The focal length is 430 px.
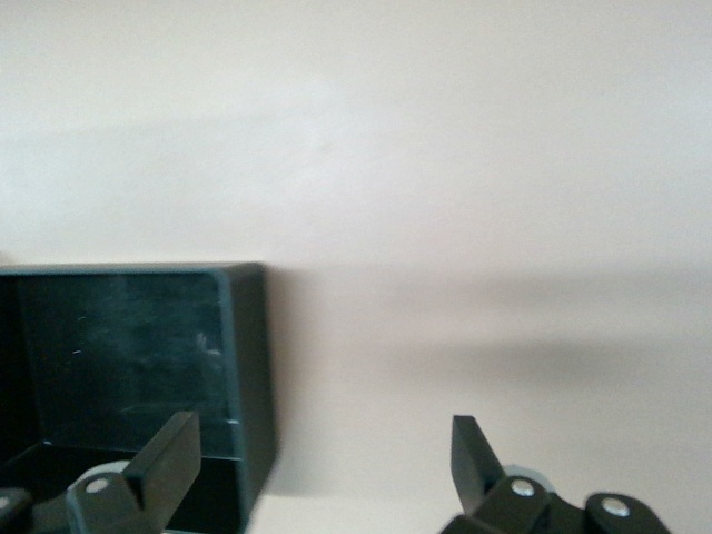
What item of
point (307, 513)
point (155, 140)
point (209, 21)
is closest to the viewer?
point (209, 21)

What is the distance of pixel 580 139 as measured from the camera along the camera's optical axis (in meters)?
0.370

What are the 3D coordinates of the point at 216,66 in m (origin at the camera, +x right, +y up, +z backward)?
(-0.138, 0.197, -0.415)

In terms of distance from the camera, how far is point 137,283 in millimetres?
440

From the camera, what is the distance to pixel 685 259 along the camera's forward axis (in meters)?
0.368

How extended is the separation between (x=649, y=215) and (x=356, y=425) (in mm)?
337

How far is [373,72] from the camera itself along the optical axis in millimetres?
390

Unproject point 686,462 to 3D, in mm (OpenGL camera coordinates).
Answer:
(301, -178, -392)

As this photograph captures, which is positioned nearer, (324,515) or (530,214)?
(530,214)

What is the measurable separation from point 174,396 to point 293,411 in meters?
0.129

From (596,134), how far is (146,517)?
0.409 m

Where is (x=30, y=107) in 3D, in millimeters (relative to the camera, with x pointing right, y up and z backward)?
(-350, 172, -455)

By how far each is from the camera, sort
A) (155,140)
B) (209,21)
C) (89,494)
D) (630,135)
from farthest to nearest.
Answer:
(155,140), (209,21), (630,135), (89,494)

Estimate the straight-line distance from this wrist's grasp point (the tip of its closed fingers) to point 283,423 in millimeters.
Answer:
321

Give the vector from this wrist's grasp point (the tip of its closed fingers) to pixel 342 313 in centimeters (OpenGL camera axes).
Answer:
(-0.6, 1.6, -26.6)

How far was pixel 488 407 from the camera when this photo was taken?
1.372 ft

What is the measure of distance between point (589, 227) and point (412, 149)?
172 millimetres

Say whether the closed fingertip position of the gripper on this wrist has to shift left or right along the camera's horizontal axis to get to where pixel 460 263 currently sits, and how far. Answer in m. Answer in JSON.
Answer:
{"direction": "right", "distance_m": 0.106}

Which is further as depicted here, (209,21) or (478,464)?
(209,21)

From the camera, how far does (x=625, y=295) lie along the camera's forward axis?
382 millimetres

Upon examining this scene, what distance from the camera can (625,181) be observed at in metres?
0.368

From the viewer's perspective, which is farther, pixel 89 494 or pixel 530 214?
pixel 530 214

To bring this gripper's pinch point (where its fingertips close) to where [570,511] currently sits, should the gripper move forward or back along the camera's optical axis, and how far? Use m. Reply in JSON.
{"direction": "back", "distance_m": 0.060}

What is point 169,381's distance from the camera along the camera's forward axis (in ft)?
1.500

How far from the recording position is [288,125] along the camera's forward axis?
41.1cm

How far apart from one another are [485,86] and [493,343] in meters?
0.235

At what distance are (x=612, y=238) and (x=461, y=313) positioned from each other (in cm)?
14.8
